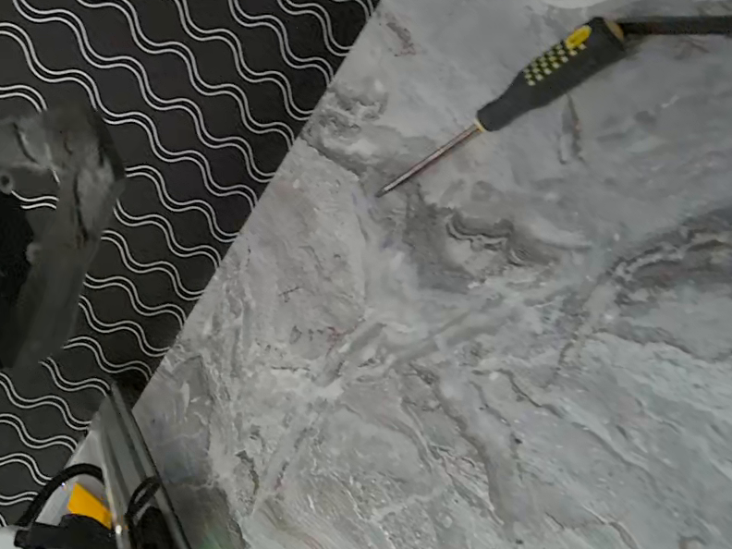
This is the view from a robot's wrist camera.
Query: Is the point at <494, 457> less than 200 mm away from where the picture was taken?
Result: no
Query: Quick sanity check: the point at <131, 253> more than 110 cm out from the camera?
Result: no
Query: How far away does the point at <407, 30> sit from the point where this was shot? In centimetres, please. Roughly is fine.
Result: 64
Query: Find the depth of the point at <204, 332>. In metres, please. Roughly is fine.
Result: 0.65
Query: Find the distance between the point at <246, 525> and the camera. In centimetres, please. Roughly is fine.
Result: 50
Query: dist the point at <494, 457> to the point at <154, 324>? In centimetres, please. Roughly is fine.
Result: 46
